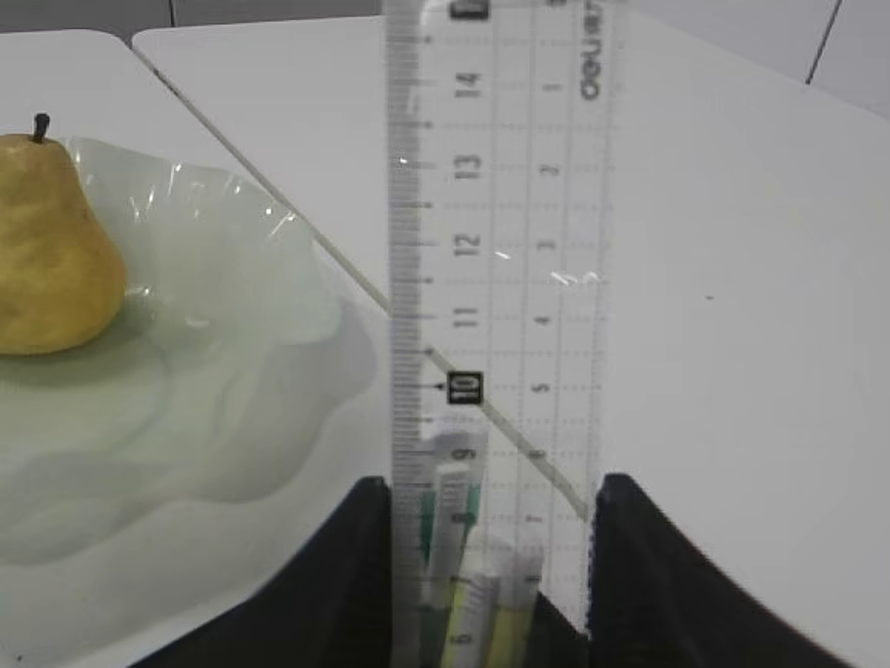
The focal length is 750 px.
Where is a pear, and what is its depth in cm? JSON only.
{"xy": [54, 248], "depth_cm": 29.0}
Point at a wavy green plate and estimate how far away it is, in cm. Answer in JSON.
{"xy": [233, 308], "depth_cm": 34.0}
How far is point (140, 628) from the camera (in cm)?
23.3
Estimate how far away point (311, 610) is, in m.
0.08
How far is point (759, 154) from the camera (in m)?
0.63
